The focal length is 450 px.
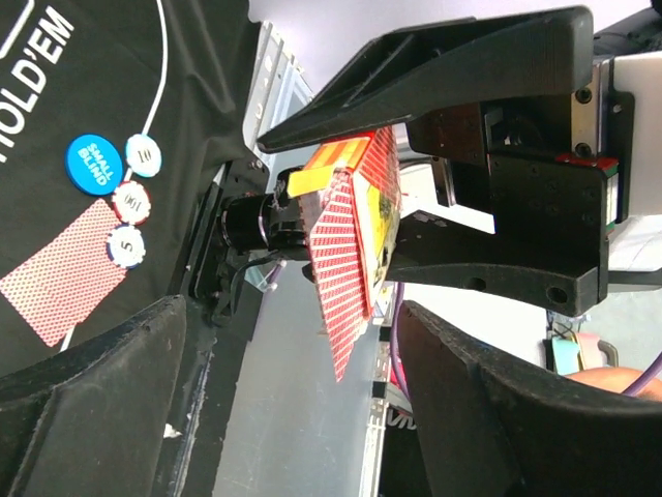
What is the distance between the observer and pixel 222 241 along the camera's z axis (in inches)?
19.16

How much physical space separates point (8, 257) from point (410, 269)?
0.919ft

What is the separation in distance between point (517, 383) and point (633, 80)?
4.91 inches

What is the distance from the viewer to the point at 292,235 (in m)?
0.429

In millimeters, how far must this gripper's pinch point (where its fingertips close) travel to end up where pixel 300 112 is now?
91

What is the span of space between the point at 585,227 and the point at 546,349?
86.42 inches

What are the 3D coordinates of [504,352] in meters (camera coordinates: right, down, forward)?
(0.037, 0.023, 0.100)

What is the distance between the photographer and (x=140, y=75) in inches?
16.21

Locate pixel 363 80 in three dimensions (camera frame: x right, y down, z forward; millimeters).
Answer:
(14, -74, 198)

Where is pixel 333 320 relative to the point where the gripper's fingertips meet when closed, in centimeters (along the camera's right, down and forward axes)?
(1.5, 0.5, 0.1)

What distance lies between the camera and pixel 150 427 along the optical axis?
0.368ft

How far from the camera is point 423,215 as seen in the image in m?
0.239

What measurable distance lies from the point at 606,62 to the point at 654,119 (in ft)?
0.079

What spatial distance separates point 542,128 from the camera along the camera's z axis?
0.181 m

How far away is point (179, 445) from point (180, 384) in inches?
2.31

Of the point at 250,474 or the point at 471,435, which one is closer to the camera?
the point at 471,435

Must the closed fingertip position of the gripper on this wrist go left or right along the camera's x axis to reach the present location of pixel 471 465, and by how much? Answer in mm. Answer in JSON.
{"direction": "right", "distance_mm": 41}

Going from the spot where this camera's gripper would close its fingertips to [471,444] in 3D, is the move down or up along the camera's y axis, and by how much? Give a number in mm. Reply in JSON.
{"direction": "down", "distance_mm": 19}

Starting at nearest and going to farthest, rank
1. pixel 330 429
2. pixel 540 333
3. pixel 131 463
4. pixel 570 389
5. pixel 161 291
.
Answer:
pixel 570 389
pixel 131 463
pixel 161 291
pixel 330 429
pixel 540 333

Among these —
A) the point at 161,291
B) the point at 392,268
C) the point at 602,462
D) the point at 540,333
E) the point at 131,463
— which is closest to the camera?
the point at 602,462

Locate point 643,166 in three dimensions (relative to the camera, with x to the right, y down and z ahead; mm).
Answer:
(108, -28, 162)

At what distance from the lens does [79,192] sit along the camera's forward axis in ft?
1.145

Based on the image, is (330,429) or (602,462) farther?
(330,429)

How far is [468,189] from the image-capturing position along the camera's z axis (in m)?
0.232

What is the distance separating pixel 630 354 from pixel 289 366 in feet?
7.374

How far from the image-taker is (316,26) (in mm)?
612
